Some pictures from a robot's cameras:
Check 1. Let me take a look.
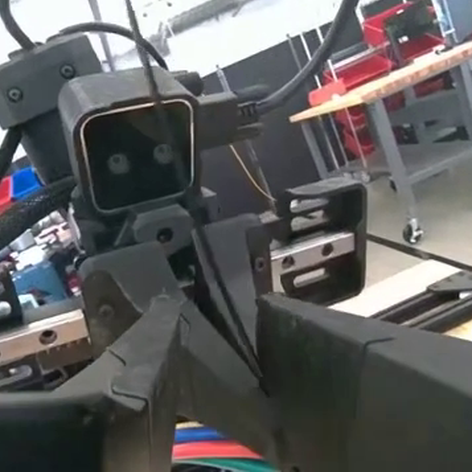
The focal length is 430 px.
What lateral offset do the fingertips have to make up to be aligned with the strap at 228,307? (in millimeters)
6 to the right

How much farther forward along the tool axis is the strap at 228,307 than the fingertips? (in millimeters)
23

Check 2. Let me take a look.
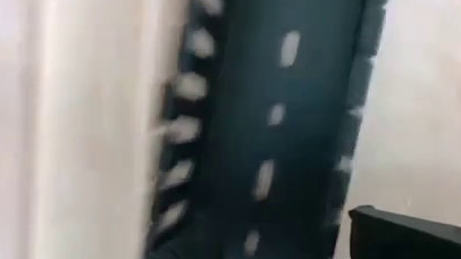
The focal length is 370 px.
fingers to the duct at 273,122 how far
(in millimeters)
43

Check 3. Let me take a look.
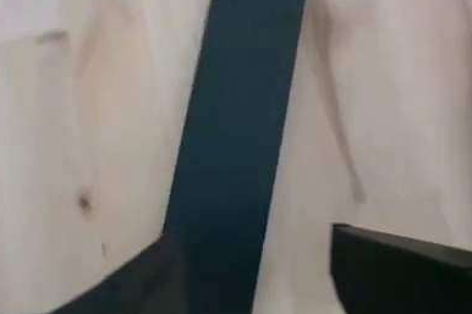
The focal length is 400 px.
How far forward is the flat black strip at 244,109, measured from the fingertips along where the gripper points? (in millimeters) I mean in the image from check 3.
111

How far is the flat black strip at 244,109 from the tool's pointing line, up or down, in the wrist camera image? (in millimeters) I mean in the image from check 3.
13 up

